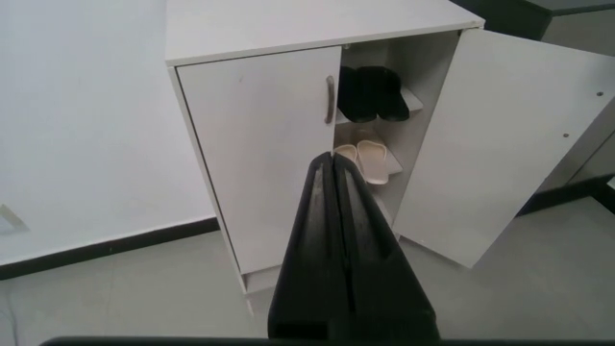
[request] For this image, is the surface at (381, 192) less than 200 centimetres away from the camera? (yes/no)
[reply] Yes
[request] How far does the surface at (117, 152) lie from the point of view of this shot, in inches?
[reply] About 33.6 inches
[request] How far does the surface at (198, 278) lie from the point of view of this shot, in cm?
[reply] About 107.9 centimetres
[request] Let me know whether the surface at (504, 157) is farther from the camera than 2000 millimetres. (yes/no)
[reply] No
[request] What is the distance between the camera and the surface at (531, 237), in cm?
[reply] About 123.6 centimetres
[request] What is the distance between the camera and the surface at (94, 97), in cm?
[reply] About 73.7 centimetres
